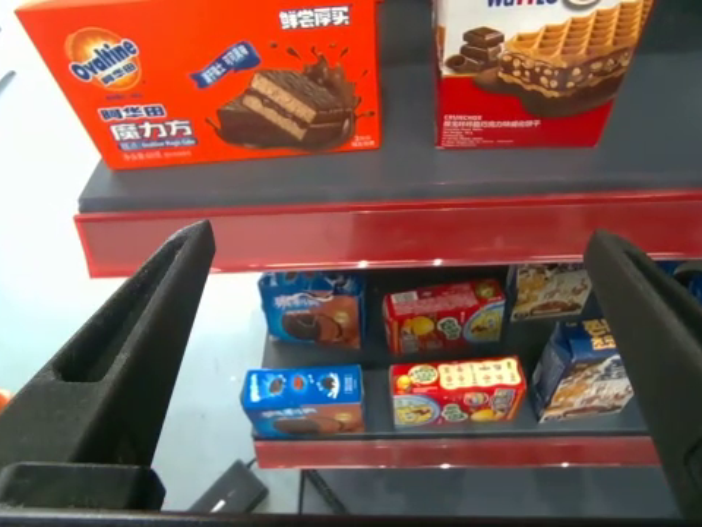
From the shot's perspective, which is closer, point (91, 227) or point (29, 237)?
point (91, 227)

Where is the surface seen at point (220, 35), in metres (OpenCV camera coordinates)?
(-0.062, -0.109, 0.230)

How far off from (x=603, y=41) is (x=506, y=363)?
359 millimetres

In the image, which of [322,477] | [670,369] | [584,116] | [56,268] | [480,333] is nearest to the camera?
[670,369]

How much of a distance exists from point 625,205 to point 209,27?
23.2 centimetres

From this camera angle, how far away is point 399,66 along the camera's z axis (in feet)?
1.130

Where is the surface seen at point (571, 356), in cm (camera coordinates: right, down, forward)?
(21.3, 9.0, 45.5)

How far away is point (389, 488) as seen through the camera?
852mm

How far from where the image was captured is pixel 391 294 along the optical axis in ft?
1.913

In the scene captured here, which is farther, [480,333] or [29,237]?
[29,237]

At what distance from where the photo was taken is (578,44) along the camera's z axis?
9.08 inches

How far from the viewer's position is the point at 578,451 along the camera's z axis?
1.766ft

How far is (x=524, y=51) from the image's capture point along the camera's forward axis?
0.235 metres

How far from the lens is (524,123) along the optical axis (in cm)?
26.7

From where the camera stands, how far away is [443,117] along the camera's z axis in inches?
10.48

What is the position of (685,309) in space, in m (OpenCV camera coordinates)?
(0.067, 0.009, 0.094)

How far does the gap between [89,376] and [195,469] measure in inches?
42.38

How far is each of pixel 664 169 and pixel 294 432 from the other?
43.8cm

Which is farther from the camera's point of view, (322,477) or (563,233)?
(322,477)

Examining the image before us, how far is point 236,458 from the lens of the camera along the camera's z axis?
1029 millimetres

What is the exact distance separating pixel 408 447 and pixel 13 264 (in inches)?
58.54

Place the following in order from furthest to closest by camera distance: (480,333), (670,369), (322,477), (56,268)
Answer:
(56,268) → (322,477) → (480,333) → (670,369)

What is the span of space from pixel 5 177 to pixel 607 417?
201.7 centimetres
